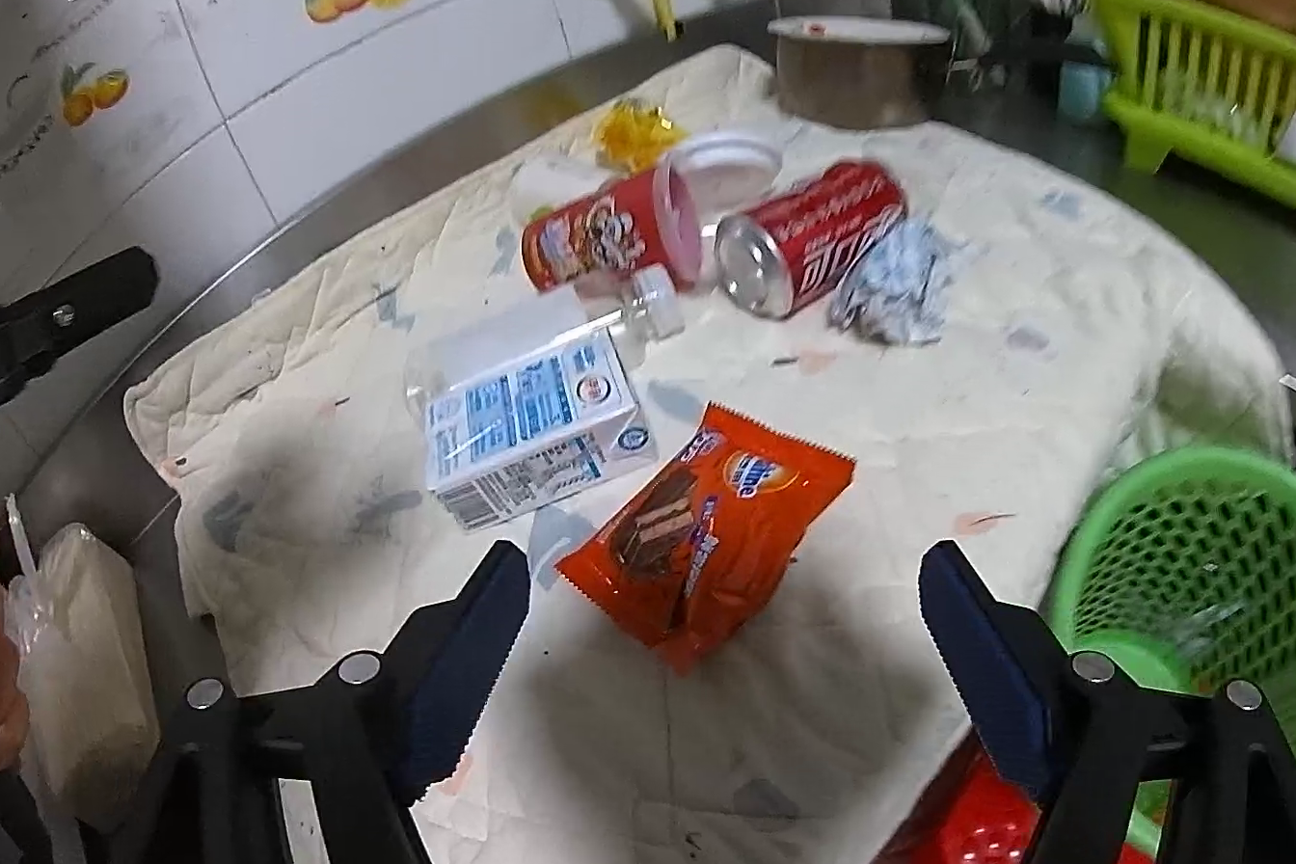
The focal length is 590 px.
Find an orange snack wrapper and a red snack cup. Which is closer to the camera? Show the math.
Orange snack wrapper: pixel (707, 537), depth ≈ 21.5 cm
Red snack cup: pixel (615, 233), depth ≈ 33.7 cm
Comparison: 21.5 < 33.7
Closer to the camera: orange snack wrapper
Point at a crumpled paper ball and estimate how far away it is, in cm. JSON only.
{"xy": [900, 291], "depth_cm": 28.4}
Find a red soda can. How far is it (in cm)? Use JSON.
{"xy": [817, 239], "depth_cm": 30.7}
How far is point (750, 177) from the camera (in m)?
0.390
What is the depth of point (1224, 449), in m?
0.282
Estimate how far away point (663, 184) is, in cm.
32.1
